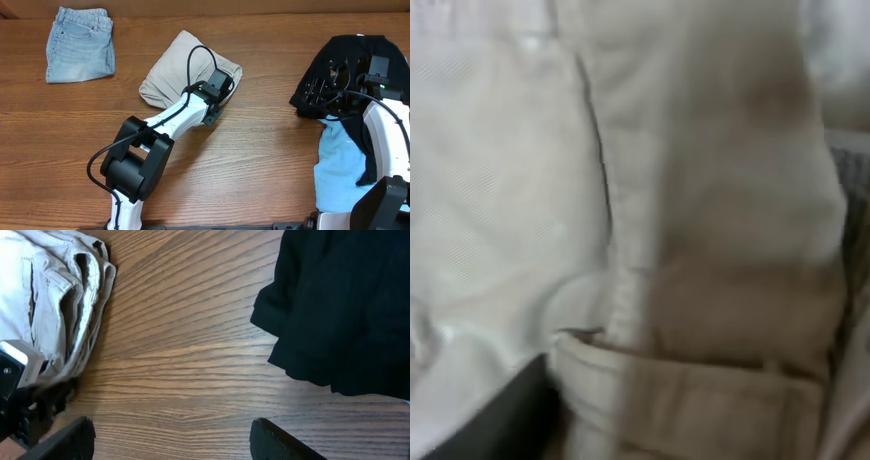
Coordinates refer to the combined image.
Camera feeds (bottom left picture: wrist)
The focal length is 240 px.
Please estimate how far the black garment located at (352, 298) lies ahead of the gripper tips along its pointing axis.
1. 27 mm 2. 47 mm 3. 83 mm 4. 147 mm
3. 83 mm
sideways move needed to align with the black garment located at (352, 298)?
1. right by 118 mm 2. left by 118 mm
1. right by 118 mm
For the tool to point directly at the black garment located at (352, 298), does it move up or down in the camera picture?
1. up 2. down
1. up
